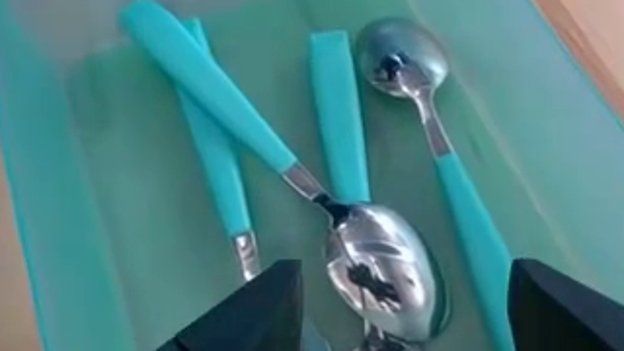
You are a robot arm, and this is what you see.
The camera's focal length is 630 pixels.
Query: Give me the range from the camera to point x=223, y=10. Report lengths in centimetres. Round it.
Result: 32 centimetres, roughly.
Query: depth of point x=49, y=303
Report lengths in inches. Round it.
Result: 10 inches or so.
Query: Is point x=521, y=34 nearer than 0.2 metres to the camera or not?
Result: no
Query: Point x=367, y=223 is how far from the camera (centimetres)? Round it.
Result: That's 24 centimetres.
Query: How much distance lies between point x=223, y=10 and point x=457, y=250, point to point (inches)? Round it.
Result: Around 6 inches.
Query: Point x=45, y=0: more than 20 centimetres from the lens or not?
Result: yes
